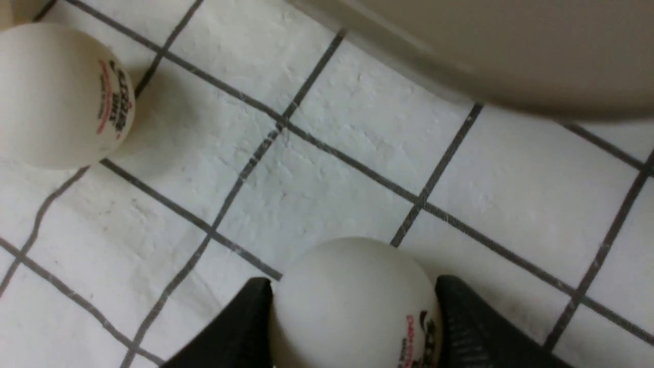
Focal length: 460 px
The camera sees the point at (41,78) at a depth of 116 mm.
The camera sees the point at (463,353) at a depth of 93 mm.
The camera sees the point at (292,316) at a depth of 97 mm.
The camera sees the point at (550,159) at a depth of 131 mm.
The camera sees the point at (65,134) at a depth of 120 mm.
The camera sees the point at (83,81) at a depth of 119 mm.
Measured from the camera, the point at (46,143) is 121 mm away.
The point at (46,143) lies at a distance from the point at (41,78) of about 17 mm.
